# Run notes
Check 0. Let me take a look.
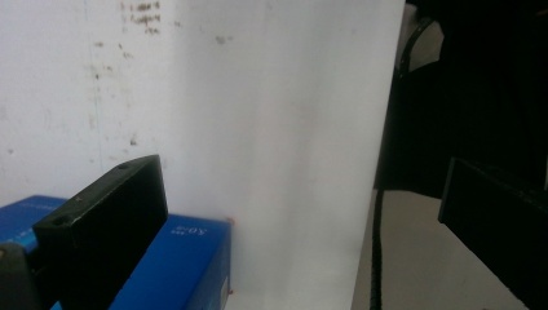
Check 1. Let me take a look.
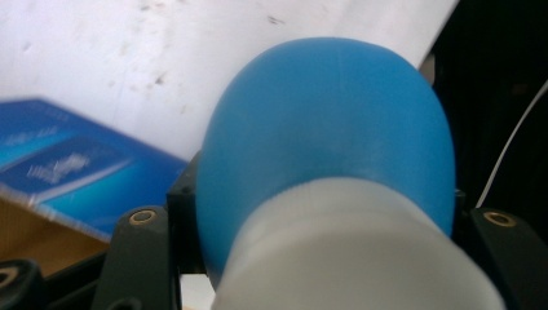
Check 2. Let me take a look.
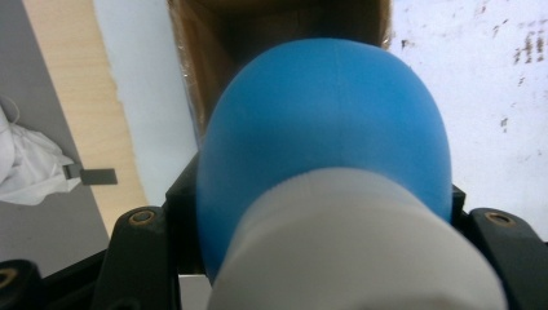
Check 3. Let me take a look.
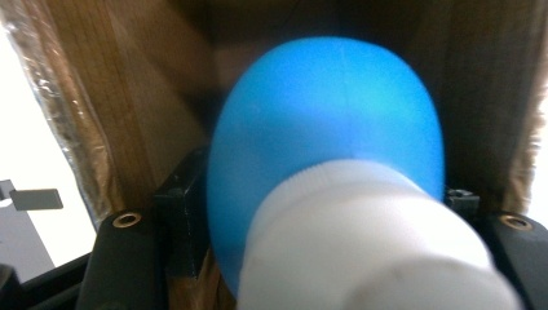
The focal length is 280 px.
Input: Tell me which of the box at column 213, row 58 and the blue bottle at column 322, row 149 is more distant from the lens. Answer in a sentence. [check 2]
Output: Between the box at column 213, row 58 and the blue bottle at column 322, row 149, the greater distance from the camera belongs to the box.
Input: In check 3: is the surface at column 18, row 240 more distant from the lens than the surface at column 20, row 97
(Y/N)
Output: Y
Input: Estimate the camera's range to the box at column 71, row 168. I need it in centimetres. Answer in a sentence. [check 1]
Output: The distance between the lens and the box at column 71, row 168 is 24.3 cm.
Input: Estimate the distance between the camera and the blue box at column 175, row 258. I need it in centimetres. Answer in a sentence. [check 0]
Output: As far as I can tell, the blue box at column 175, row 258 is 24.5 cm from the camera.
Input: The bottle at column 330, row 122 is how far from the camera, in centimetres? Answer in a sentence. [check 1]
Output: Seen from the camera, the bottle at column 330, row 122 lies at a depth of 7.7 cm.
